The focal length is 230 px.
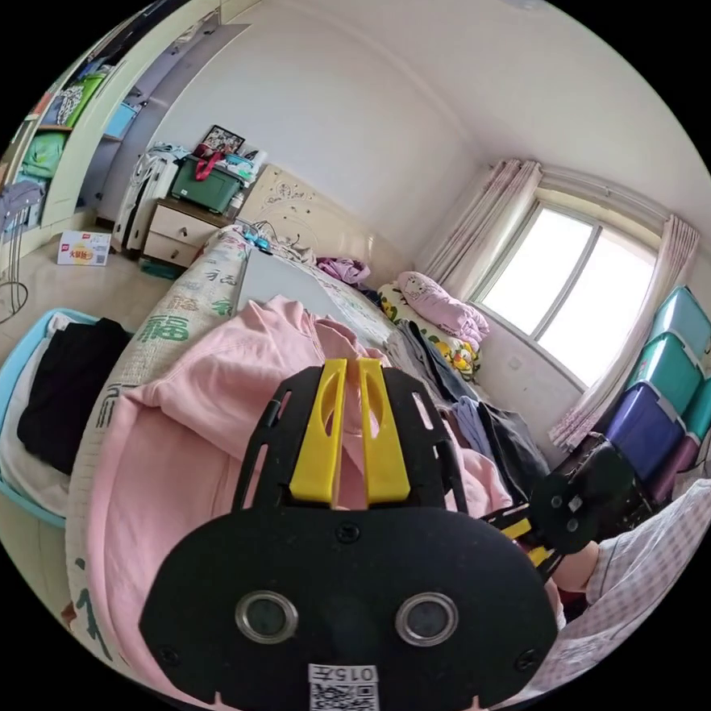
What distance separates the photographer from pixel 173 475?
6.42 inches

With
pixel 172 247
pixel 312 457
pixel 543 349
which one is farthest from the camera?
pixel 543 349

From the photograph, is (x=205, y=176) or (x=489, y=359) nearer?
(x=205, y=176)

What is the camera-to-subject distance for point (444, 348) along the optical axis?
1.53m

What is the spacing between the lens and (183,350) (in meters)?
0.33

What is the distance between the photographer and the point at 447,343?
1.54 metres

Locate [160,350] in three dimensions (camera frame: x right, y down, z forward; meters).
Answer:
(-0.324, -0.008, 0.292)

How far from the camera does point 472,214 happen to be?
7.230 ft

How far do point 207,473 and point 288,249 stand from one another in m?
1.79

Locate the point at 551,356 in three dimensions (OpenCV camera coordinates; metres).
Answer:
(1.685, 0.012, 1.511)

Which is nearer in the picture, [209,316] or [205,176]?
[209,316]

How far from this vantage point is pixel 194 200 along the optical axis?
4.140 feet

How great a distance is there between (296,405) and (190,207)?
6.774 ft

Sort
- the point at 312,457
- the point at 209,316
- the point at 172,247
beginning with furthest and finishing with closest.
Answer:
the point at 172,247 → the point at 209,316 → the point at 312,457

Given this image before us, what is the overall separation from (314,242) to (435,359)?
184.8 centimetres

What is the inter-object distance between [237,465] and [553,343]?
8.057ft

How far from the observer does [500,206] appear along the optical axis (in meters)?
1.95

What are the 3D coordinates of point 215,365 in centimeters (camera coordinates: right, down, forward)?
(-20.1, 1.5, 28.8)

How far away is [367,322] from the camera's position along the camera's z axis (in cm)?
131.2

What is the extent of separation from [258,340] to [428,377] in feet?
2.15

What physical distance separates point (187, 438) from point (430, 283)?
200.9cm

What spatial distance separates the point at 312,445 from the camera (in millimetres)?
75

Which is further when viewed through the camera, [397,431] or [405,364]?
[405,364]
